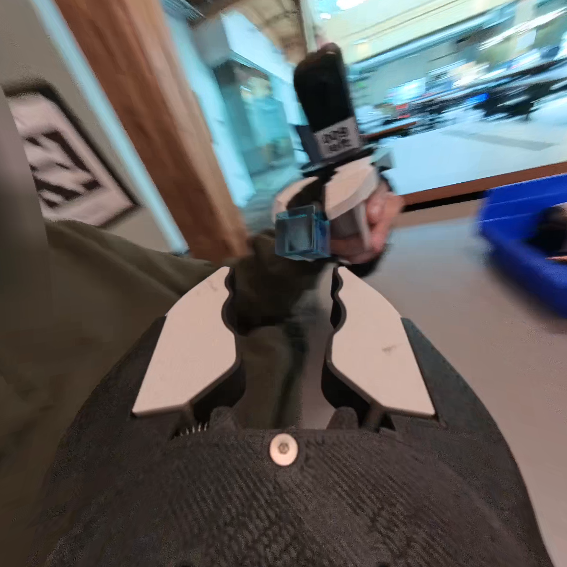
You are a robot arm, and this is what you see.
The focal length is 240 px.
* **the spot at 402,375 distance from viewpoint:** 7 cm.
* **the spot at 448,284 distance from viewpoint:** 37 cm.
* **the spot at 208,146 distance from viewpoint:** 75 cm.
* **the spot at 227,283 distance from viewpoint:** 11 cm.
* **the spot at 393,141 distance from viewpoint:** 159 cm.
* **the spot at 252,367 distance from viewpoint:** 28 cm.
